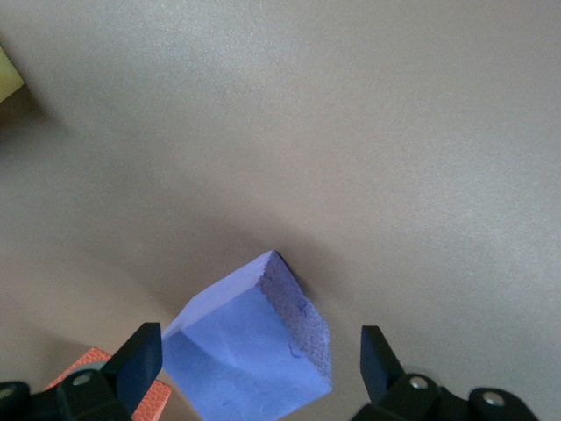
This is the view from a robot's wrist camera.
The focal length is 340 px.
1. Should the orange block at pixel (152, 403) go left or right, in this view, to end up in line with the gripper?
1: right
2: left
1
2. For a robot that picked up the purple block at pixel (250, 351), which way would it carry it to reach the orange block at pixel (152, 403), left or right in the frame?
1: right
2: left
2
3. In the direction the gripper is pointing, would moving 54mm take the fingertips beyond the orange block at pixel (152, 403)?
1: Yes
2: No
1
